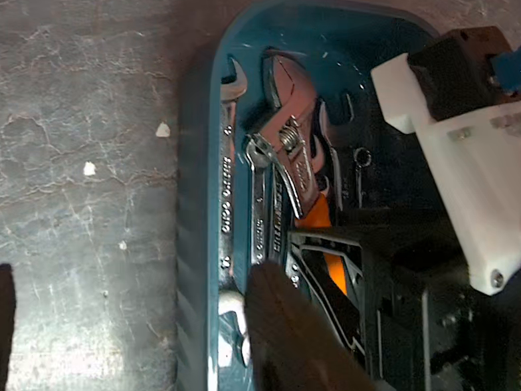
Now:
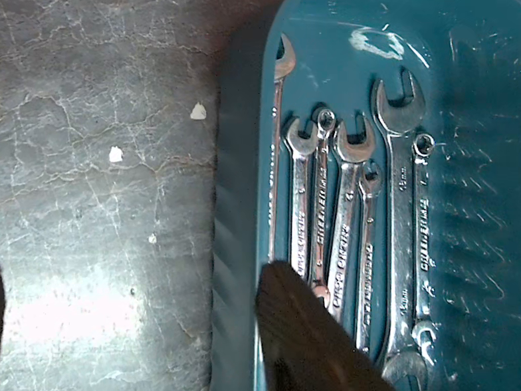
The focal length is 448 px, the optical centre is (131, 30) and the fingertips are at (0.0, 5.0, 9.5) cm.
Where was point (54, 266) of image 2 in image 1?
[34, 271]
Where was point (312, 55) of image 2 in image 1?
[262, 79]
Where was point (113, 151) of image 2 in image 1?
[87, 166]
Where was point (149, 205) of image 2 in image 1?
[120, 215]
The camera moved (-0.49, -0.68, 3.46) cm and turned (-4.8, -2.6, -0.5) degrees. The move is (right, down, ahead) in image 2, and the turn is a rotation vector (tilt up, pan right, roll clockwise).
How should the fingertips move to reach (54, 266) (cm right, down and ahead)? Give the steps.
Same point in image 1: (34, 271)
Lens distortion: small
With the camera's turn undone = (34, 271) rotated by (4.8, 2.6, 0.5) degrees = (57, 222)
Shift in y = 222 - 266 = -44 px
Pixels from centre = 222 - 30 = 192 px
Depth = (focal length * move down - pixels from centre * move ahead) / shift = (448 * (-0.68) - 192 * 3.46) / (-44) = (-304.64 - 664.32) / (-44) = -968.96 / (-44) = 22.0 cm
Right of the camera ≈ -3.8 cm
Down from the camera ≈ 10.9 cm
From the fingertips = (right, down, depth) - fingertips = (-3.8, 10.9, 22.0) - (0.0, 5.0, 9.5) = (-3.8, 5.9, 12.5) cm
Is that point where the fingertips would close? no
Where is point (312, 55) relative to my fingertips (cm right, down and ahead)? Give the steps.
Same point in image 1: (262, 79)
Lens distortion: small
With the camera's turn undone = (262, 79) rotated by (4.8, 2.6, 0.5) degrees = (283, 43)
Shift in x = 283 - 312 = -29 px
Pixels from centre = 283 - 131 = 152 px
Depth = (focal length * move right - pixels from centre * move ahead) / shift = (448 * (-0.49) - 152 * 3.46) / (-29) = (-219.52 - 525.92) / (-29) = -745.44 / (-29) = 25.7 cm
Right of the camera = (x - centre x) * depth / focal length = (312 - 131) * 25.7 / 448 = 10.4 cm
Down from the camera = (y - centre y) * depth / focal length = (55 - 30) * 25.7 / 448 = 1.4 cm
From the fingertips = (right, down, depth) - fingertips = (10.4, 1.4, 25.7) - (0.0, 5.0, 9.5) = (10.4, -3.6, 16.2) cm
Is that point where the fingertips would close? no
